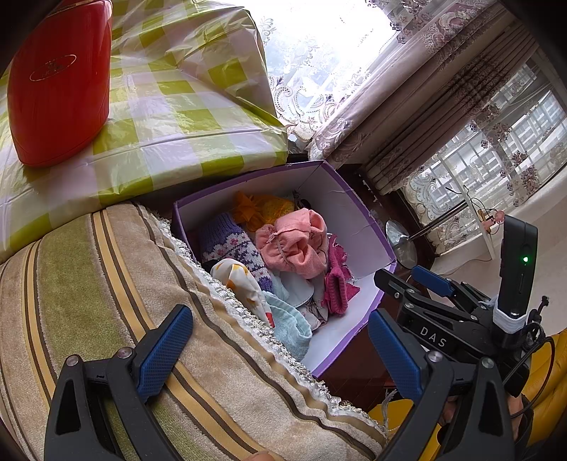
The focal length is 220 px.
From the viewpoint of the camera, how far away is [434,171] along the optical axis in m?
1.437

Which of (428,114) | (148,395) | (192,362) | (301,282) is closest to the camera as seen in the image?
(148,395)

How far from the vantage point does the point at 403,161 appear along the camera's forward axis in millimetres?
1355

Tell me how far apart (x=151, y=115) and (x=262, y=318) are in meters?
0.277

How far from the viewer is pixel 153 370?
6.3 centimetres

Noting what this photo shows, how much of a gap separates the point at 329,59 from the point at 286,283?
102.6cm

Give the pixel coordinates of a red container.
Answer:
(60, 85)

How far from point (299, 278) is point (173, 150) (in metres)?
0.234

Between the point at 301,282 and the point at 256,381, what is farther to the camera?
the point at 301,282

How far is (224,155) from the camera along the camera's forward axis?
0.235 meters

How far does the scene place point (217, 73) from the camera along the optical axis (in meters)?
0.279

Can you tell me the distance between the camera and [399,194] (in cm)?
178.2

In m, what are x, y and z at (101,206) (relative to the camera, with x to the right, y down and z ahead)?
(-0.162, -0.035, 0.147)

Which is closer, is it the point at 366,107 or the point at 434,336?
the point at 434,336

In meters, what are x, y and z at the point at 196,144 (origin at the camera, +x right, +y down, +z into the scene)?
(-0.097, -0.116, 0.223)

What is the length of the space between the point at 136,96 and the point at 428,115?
1.647m

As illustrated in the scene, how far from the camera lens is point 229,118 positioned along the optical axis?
274 millimetres

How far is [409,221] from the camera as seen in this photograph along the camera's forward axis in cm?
177.6
